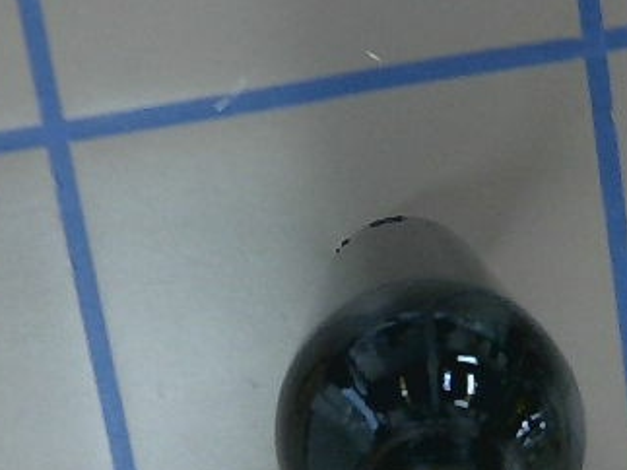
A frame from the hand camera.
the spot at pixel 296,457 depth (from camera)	19.8 centimetres
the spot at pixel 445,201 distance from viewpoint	39.9 centimetres
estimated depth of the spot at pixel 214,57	40.1 centimetres
